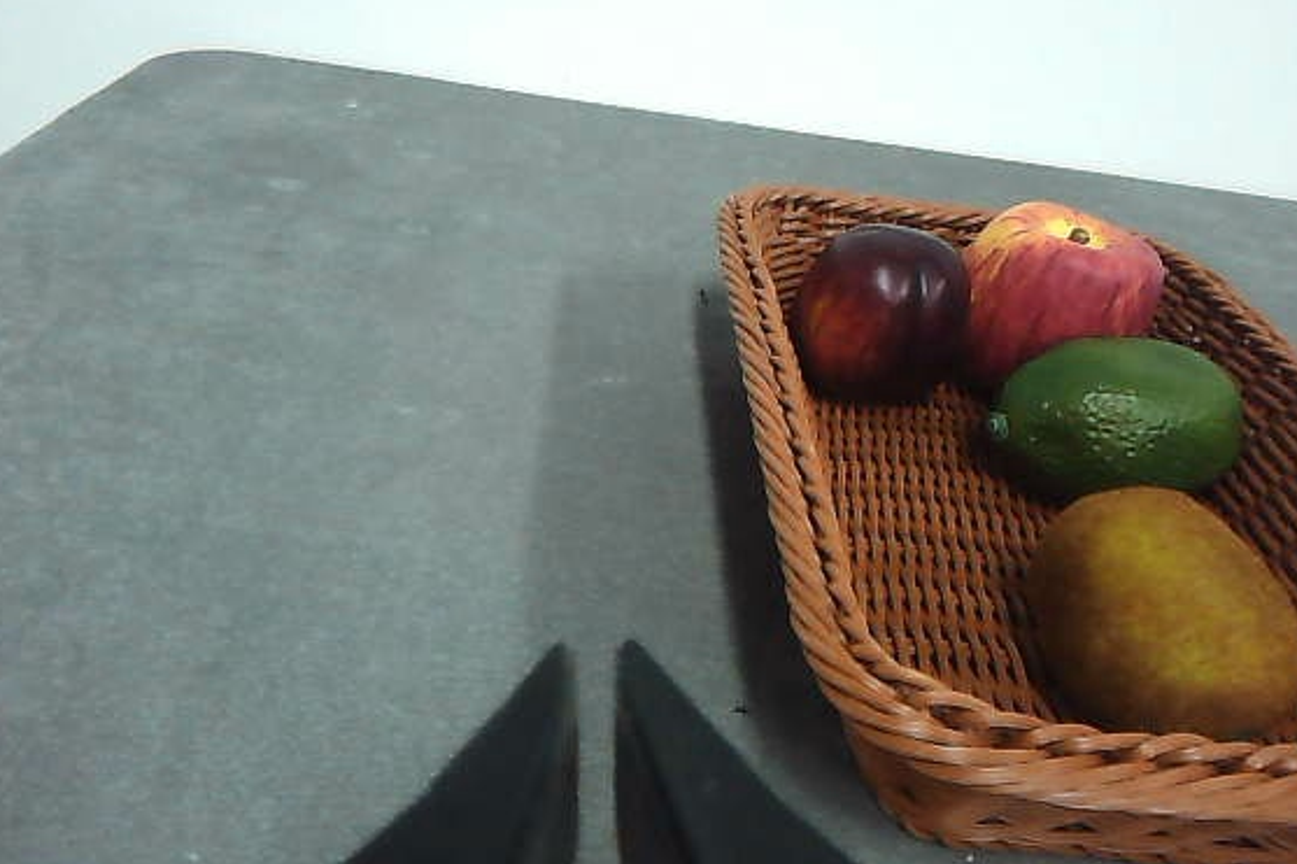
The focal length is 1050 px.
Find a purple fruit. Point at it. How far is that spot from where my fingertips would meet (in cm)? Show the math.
Where the fingertips would meet: at (606, 674), depth ≈ 12.3 cm
Purple fruit: at (883, 310), depth ≈ 36.6 cm
Ahead = object depth - fingertip depth = 36.6 - 12.3 = 24.3 cm
Right of the fingertips ≈ 9.8 cm
Down from the fingertips ≈ -6.8 cm
Distance = √(ahead² + right² + down²) = √(24.3² + 9.8² + (-6.8)²) = 27.1 cm
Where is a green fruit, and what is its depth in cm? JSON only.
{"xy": [1116, 413], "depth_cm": 32.8}
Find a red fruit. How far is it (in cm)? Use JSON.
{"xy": [1062, 285], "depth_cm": 36.6}
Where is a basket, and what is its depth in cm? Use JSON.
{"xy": [813, 536], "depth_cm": 24.1}
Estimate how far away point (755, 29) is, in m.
0.675
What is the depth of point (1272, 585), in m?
0.260
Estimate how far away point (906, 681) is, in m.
0.202
